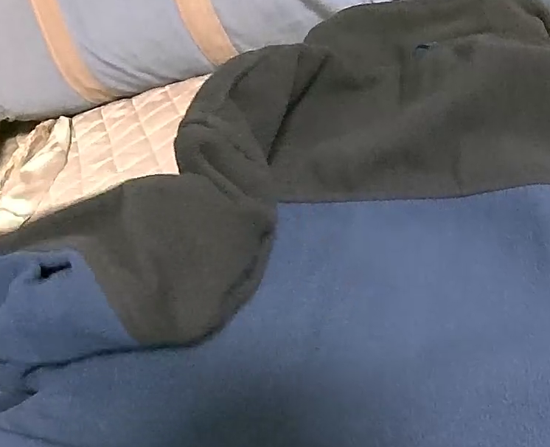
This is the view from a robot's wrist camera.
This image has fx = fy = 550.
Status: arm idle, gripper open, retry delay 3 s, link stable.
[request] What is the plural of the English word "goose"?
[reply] geese
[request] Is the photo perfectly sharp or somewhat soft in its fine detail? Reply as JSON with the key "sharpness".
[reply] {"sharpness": "somewhat soft"}
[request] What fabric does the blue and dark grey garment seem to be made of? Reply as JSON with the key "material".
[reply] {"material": "fleece"}
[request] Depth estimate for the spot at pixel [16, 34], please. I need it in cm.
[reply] 66.7 centimetres
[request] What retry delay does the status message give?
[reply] 3 s
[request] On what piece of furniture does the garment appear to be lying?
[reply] a bed
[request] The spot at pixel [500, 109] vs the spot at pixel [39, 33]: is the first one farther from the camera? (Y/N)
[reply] N
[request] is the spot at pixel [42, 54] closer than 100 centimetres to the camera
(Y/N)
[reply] Y
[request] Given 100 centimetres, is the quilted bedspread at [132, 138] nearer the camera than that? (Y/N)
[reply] Y
